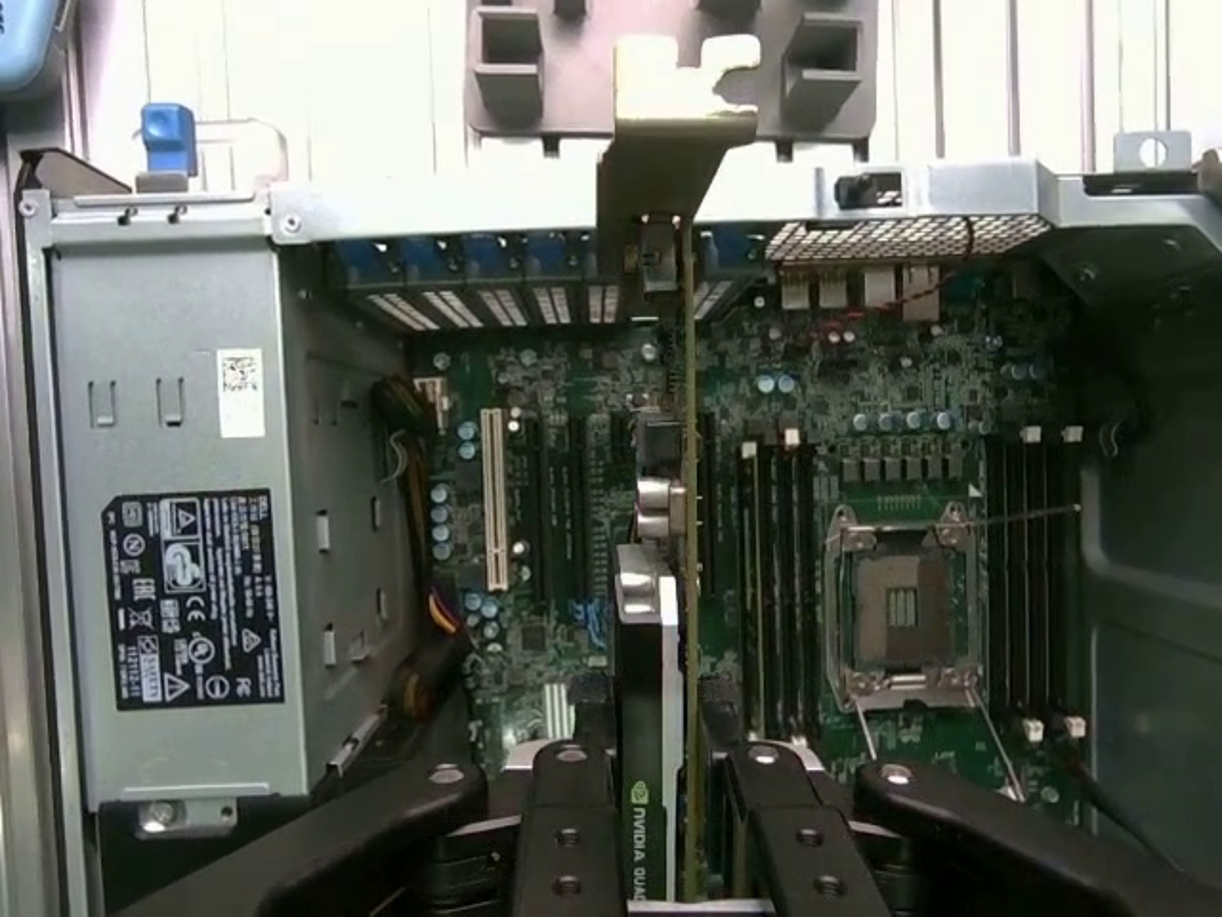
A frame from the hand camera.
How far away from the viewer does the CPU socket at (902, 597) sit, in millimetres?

370 millimetres

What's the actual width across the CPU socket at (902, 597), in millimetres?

78 millimetres

